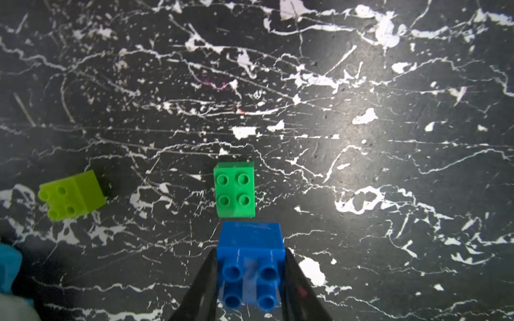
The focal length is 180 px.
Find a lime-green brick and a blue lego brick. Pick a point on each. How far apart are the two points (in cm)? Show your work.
Lime-green brick: at (72, 195), depth ≈ 14.6 cm
Blue lego brick: at (250, 252), depth ≈ 8.4 cm
Gap across the image ≈ 14.6 cm
Depth gap = 14.6 − 8.4 = 6.2 cm
Straight-line distance = √(gap across the image² + depth gap²) = √(14.6² + 6.2²) = 15.9 cm
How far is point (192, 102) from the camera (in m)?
0.148
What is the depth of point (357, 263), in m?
0.177
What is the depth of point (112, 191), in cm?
16.7
